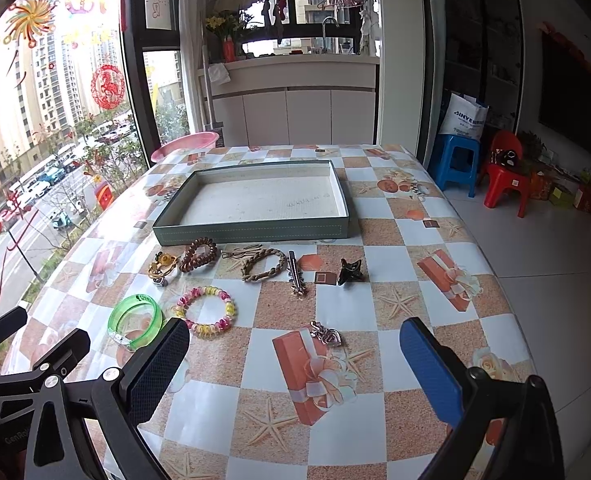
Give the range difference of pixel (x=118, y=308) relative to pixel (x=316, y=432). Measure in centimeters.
10.0 centimeters.
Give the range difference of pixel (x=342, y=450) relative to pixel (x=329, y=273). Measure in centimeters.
-15.6 centimeters.
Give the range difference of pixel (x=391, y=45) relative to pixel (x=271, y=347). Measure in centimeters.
80.5 centimeters.
